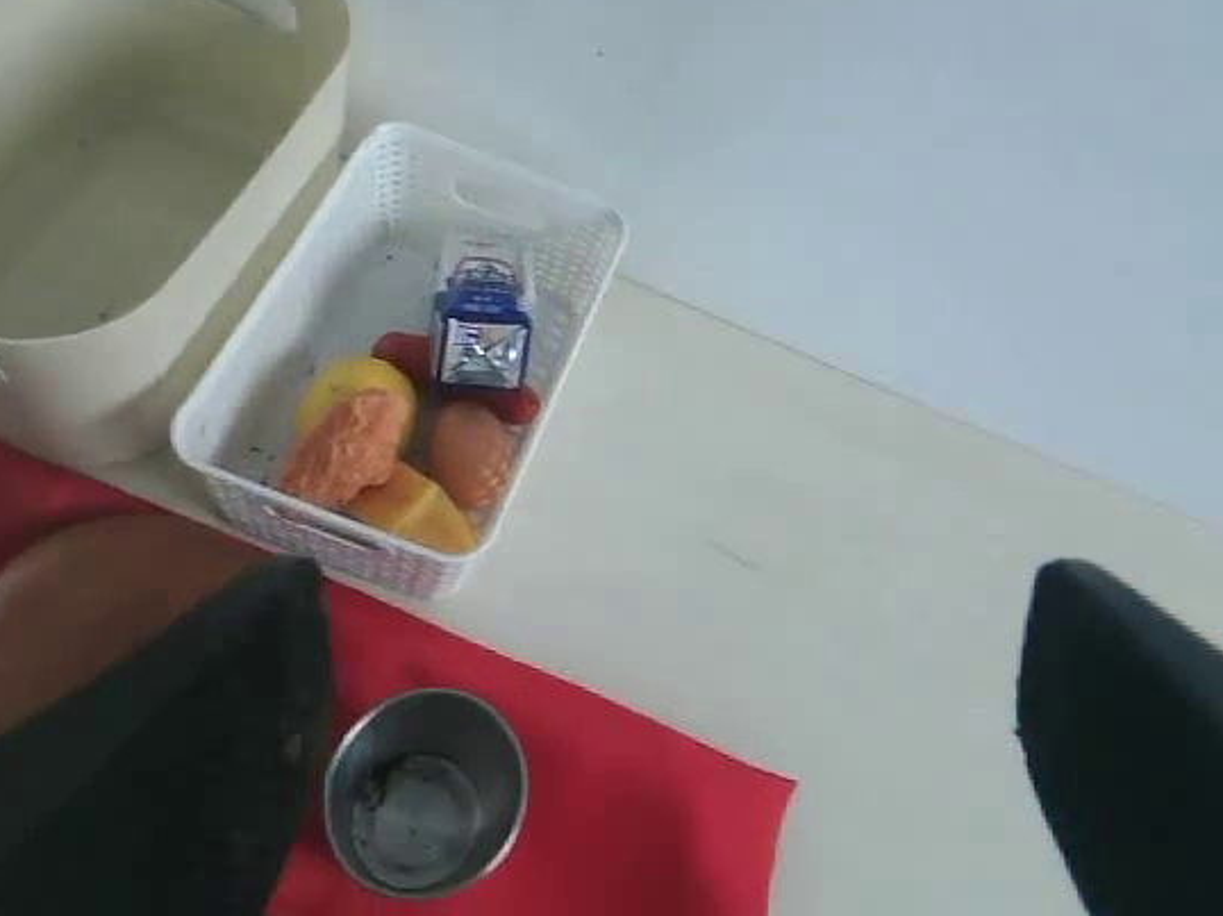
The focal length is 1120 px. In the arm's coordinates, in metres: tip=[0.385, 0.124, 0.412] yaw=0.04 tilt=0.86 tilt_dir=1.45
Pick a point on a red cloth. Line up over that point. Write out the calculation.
Red cloth: pixel (649, 823)
Where the gripper would land: (474, 853)
Gap right in the picture ≈ 0.077 m
Gap up in the picture ≈ 0.015 m
Picture right, in the arm's axes = (cos(yaw), sin(yaw)) = (cos(0.04), sin(0.04)) = (0.999, 0.040)
Picture up, in the arm's axes = (-sin(yaw), cos(yaw)) = (-0.040, 0.999)
Move = gap right × picture right + gap up × picture up = 0.077 × (0.999, 0.040) + 0.015 × (-0.040, 0.999) = (0.076, 0.018) m
New position = tip + move = (0.385, 0.124) + (0.076, 0.018) = (0.461, 0.142) m
Distance to move = √(0.076² + 0.018²) = 0.078 m
Lined up to begin with (within 0.02 m)? 0.078 ≥ 0.02, so no
